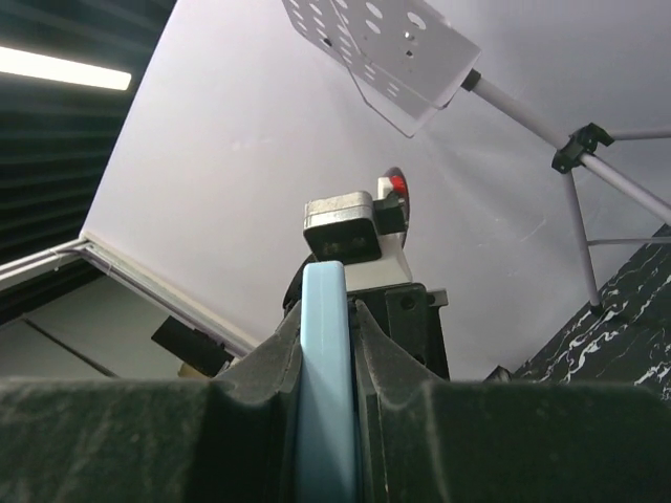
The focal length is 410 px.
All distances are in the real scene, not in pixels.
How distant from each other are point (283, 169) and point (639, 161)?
63.8 centimetres

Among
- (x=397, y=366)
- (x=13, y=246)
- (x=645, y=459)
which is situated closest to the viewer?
(x=645, y=459)

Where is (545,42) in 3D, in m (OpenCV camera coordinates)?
(0.347, -0.353, 0.673)

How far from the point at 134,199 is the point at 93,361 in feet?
9.076

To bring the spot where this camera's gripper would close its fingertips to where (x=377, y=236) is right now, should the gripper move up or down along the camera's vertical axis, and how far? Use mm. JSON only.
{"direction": "up", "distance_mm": 31}

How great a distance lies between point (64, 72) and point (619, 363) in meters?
2.598

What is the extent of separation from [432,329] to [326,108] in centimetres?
62.7

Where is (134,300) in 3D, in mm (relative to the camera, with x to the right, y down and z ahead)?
(-1802, 399, 3659)

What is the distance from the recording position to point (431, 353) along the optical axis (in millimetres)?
220

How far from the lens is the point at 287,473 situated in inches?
2.67

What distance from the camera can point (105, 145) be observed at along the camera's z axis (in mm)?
2806

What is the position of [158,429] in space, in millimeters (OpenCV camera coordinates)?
(-14, 14, 32)

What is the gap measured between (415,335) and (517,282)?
0.663 metres

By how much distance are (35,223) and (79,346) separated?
40.78 inches

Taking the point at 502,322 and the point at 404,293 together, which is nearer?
the point at 404,293

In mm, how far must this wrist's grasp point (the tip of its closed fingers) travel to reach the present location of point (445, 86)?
295

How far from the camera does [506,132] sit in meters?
0.725

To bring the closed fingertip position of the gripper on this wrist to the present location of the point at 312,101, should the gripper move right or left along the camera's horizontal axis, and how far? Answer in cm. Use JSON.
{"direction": "left", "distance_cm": 4.2}

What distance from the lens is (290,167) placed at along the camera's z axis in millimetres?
812

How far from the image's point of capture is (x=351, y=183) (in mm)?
799

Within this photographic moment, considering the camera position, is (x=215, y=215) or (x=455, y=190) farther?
(x=215, y=215)

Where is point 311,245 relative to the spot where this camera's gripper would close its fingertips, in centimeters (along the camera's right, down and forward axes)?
(-1.3, -2.6, 9.9)

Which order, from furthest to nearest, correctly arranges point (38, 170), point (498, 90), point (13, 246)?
1. point (13, 246)
2. point (38, 170)
3. point (498, 90)

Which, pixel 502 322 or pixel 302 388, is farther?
pixel 502 322

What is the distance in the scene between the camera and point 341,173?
31.42 inches

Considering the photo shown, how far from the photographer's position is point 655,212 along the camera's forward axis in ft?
1.449

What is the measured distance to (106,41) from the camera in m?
2.359
